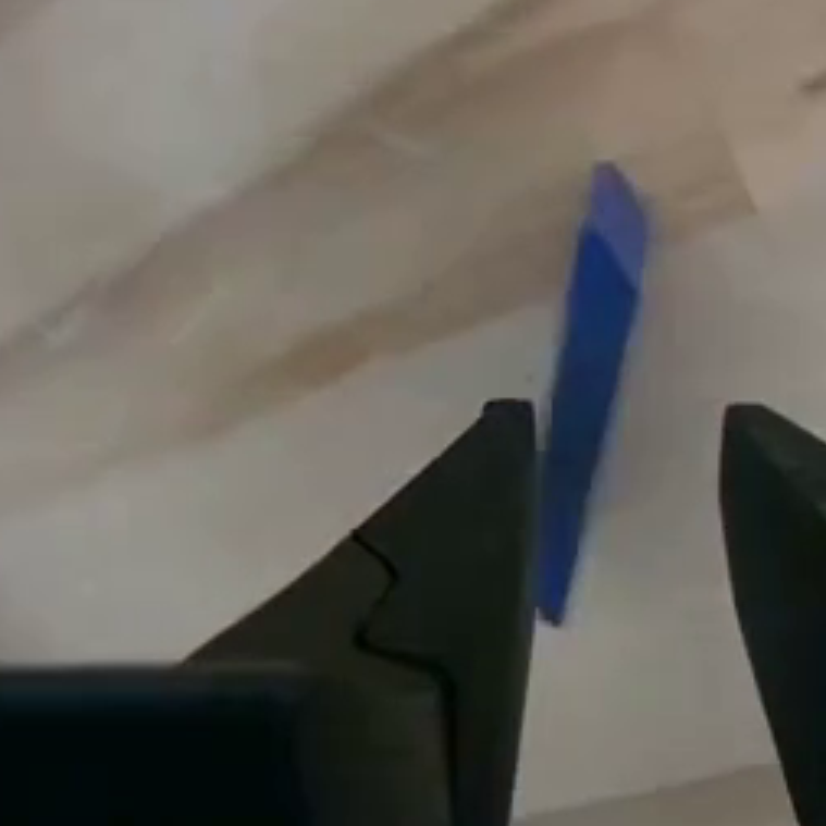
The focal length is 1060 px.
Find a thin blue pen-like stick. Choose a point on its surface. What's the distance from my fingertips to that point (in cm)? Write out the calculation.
Where the fingertips would meet: pixel (633, 449), depth ≈ 11.0 cm
Thin blue pen-like stick: pixel (592, 373), depth ≈ 11.3 cm
Forward = object depth - fingertip depth = 11.3 - 11.0 = 0.3 cm
Right of the fingertips ≈ -0.4 cm
Down from the fingertips ≈ -0.7 cm
Straight-line distance = √(forward² + right² + down²) = √(0.3² + (-0.4)² + (-0.7)²) = 0.9 cm
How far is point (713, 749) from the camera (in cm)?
15.4
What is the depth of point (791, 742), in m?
0.085
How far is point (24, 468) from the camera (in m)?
0.150
